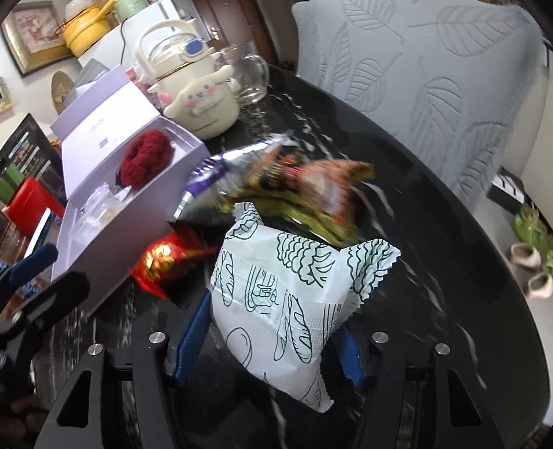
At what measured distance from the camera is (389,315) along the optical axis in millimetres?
112

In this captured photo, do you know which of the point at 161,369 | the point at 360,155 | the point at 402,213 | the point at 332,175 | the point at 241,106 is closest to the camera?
the point at 161,369

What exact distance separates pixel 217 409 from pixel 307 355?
0.089 meters

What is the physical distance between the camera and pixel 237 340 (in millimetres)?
89

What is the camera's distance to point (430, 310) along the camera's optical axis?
0.105 meters

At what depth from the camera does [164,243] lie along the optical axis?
0.156 metres

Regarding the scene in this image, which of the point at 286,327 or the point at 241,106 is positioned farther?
the point at 241,106

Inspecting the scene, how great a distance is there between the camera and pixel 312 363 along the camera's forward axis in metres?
0.069

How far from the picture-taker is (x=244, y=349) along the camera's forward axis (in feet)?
0.278

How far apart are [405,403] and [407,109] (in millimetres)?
326

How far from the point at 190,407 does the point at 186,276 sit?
0.338ft

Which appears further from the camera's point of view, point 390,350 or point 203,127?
point 203,127

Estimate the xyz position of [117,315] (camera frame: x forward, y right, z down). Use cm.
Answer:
(16.4, -15.3, 8.7)

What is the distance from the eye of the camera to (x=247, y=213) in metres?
0.121

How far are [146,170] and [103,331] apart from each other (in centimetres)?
20.3

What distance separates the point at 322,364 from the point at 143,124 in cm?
39.6

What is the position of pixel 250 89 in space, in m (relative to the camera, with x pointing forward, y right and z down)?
(0.332, -0.042, -0.229)

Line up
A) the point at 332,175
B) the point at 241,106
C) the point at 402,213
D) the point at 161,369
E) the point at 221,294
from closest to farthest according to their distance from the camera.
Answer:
the point at 161,369
the point at 221,294
the point at 332,175
the point at 402,213
the point at 241,106

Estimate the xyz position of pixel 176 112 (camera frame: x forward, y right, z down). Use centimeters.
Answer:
(22.9, -11.9, -13.7)

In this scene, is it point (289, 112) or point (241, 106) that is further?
point (241, 106)

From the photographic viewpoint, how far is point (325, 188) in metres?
0.126

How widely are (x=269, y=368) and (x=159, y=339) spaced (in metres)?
0.044

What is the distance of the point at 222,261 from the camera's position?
0.108 meters
